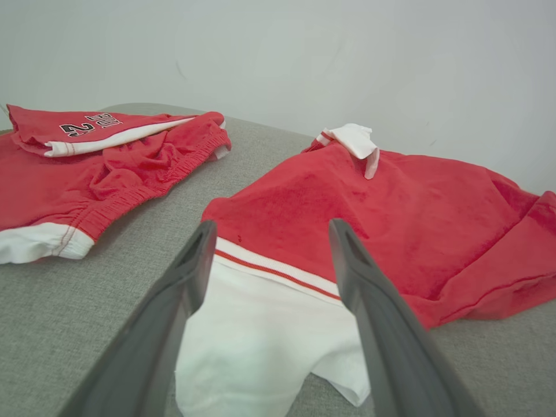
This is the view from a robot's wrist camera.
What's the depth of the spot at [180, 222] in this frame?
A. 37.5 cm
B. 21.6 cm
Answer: B
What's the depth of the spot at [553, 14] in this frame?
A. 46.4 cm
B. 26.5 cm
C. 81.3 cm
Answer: A
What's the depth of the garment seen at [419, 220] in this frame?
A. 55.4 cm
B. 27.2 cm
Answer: B
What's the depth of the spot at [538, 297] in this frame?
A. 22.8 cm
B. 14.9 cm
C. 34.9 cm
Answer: A
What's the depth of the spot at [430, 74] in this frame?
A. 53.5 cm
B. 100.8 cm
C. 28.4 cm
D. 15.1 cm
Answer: A
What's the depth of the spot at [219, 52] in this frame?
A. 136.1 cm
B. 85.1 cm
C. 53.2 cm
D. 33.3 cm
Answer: C
